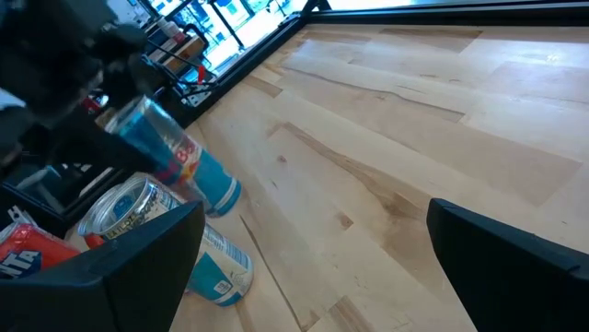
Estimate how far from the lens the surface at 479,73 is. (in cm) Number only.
30.5

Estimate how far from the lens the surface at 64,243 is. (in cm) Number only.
43.4

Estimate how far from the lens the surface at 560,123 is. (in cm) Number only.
22.5

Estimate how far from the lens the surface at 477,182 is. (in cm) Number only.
22.9

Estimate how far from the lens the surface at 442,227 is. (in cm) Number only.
9.7

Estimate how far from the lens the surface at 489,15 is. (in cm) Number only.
34.4

